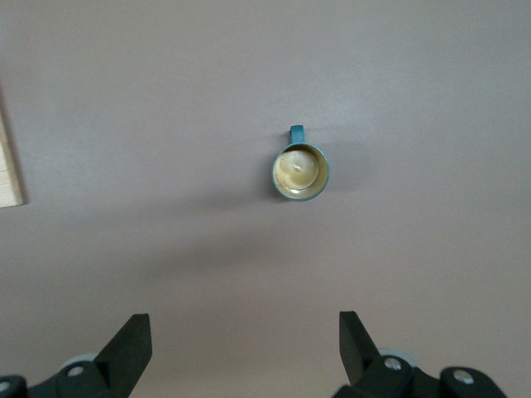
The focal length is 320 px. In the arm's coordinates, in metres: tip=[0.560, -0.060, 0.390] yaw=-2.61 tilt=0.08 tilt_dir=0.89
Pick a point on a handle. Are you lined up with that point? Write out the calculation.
Handle: pixel (297, 130)
Where the gripper would land: (275, 202)
Gap right in the image ≈ 0.035 m
Gap up in the image ≈ 0.117 m
Image right, in the arm's axes = (cos(yaw), sin(yaw)) = (cos(-2.61), sin(-2.61)) = (-0.862, -0.507)
Image up, in the arm's axes = (-sin(yaw), cos(yaw)) = (0.507, -0.862)
Move = gap right × image right + gap up × image up = 0.035 × (-0.862, -0.507) + 0.117 × (0.507, -0.862) = (0.029, -0.119) m
Target = tip + move = (0.560, -0.060) + (0.029, -0.119) = (0.589, -0.179) m
Length of the move = √(0.029² + (-0.119)²) = 0.122 m
Lined up (within 0.02 m)? 0.122 ≥ 0.02, so no
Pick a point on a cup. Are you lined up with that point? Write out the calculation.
Cup: pixel (301, 169)
Where the gripper would land: (275, 202)
Gap right in the image ≈ 0.044 m
Gap up in the image ≈ 0.057 m
Image right, in the arm's axes = (cos(yaw), sin(yaw)) = (cos(-2.61), sin(-2.61)) = (-0.862, -0.507)
Image up, in the arm's axes = (-sin(yaw), cos(yaw)) = (0.507, -0.862)
Move = gap right × image right + gap up × image up = 0.044 × (-0.862, -0.507) + 0.057 × (0.507, -0.862) = (-0.009, -0.071) m
Target = tip + move = (0.560, -0.060) + (-0.009, -0.071) = (0.551, -0.131) m
Length of the move = √((-0.009)² + (-0.071)²) = 0.072 m
Lined up (within 0.02 m)? 0.072 ≥ 0.02, so no
